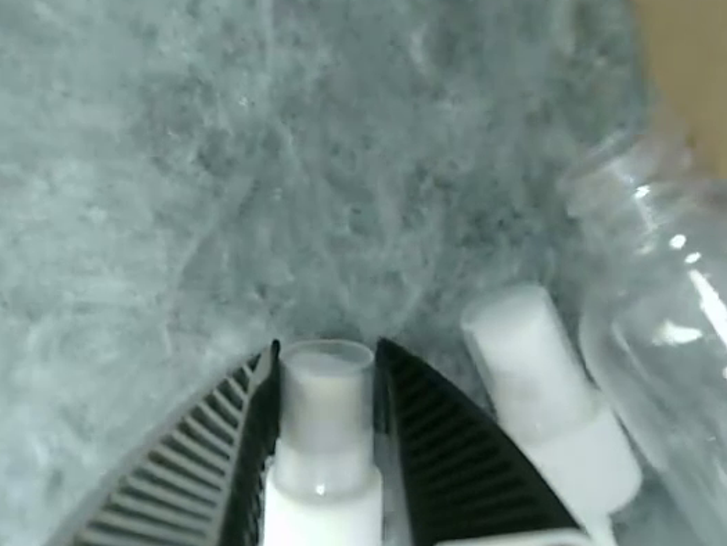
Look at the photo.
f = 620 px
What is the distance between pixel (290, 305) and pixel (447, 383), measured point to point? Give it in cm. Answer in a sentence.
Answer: The distance of pixel (290, 305) from pixel (447, 383) is about 3.3 centimeters.
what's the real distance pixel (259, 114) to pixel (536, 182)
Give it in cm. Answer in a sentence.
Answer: Measured in 3D, the distance from pixel (259, 114) to pixel (536, 182) is 5.1 centimeters.
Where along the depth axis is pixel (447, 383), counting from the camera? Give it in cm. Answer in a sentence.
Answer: The distance between the lens and pixel (447, 383) is 11.5 centimeters.
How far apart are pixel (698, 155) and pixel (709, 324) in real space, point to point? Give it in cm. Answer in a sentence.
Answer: Pixel (709, 324) lies at a distance from pixel (698, 155) of about 3.6 centimeters.
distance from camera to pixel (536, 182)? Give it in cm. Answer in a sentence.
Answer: In camera coordinates, pixel (536, 182) has a depth of 11.3 centimeters.
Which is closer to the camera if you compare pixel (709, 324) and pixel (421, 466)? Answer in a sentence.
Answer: Between pixel (421, 466) and pixel (709, 324), the nearer to the camera turns out to be pixel (421, 466).
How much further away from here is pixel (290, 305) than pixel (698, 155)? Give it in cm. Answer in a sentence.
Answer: The additional distance from the camera to pixel (290, 305), beyond pixel (698, 155), is 2.1 centimeters.
